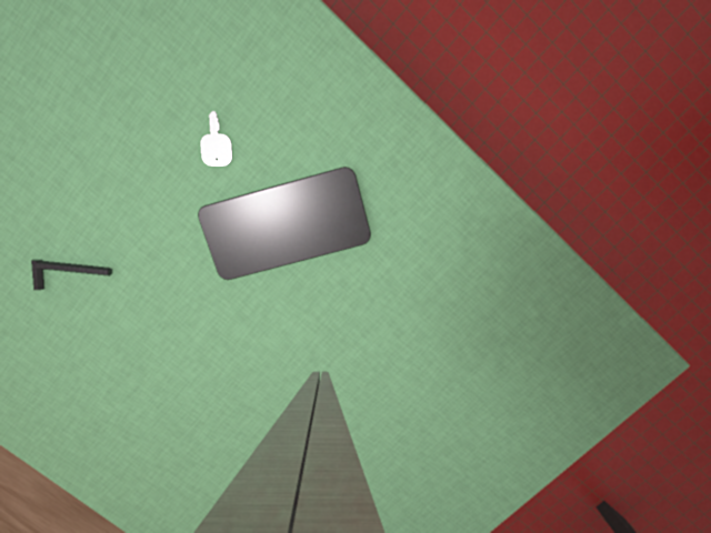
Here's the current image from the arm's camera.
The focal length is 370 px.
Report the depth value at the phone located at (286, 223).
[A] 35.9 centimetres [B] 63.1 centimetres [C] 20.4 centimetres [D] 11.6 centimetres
[A]
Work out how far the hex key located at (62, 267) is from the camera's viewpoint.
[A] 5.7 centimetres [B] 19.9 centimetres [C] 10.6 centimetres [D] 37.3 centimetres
[D]
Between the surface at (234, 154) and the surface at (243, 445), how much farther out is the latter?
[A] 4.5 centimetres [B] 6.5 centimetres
[B]
